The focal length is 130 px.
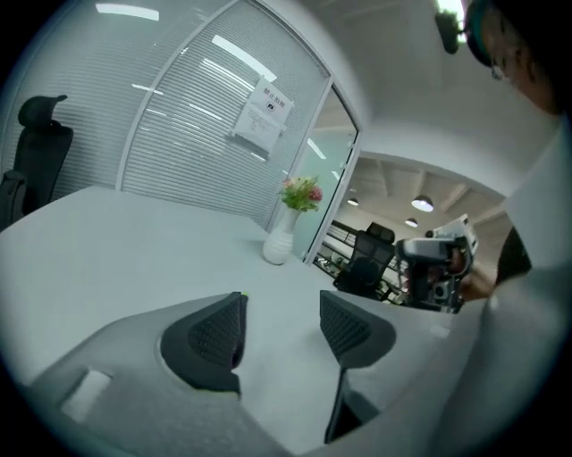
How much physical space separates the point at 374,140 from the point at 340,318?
2.48 m

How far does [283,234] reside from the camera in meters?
0.46

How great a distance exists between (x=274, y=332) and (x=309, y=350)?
0.248 ft

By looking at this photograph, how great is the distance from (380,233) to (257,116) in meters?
1.70

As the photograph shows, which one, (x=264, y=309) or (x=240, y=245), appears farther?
(x=240, y=245)

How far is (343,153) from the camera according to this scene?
1.78m

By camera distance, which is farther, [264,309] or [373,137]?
[373,137]

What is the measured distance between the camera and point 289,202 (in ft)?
1.37

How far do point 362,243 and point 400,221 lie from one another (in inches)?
161.05

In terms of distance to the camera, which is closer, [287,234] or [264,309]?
[264,309]

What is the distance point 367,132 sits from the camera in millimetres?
1705

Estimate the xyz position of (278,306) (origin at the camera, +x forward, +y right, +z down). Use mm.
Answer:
(291, -16, 186)

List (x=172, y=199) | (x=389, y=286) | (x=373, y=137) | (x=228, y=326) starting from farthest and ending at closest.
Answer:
1. (x=373, y=137)
2. (x=389, y=286)
3. (x=172, y=199)
4. (x=228, y=326)

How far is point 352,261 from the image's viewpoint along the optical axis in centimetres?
146.2

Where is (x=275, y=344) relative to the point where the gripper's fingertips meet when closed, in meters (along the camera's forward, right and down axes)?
(0.087, -0.025, 0.155)

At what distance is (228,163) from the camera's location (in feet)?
2.60

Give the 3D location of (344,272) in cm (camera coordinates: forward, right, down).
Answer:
(123.9, 58.6, 44.6)

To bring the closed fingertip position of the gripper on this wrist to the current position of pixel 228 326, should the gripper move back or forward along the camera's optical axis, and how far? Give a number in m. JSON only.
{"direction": "back", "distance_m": 0.042}

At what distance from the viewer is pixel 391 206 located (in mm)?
4172

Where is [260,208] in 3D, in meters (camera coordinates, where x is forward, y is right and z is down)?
(1.089, -0.204, -0.160)

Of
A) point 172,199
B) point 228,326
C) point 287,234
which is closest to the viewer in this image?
point 228,326

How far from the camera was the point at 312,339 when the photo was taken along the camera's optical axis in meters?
0.23

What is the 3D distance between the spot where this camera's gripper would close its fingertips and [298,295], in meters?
0.29

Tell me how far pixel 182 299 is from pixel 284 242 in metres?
0.33

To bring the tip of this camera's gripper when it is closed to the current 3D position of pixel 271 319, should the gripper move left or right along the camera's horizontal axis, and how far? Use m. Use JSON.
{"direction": "left", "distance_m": 0.038}

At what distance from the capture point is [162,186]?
1.915 feet

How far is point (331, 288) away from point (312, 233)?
160.2 centimetres
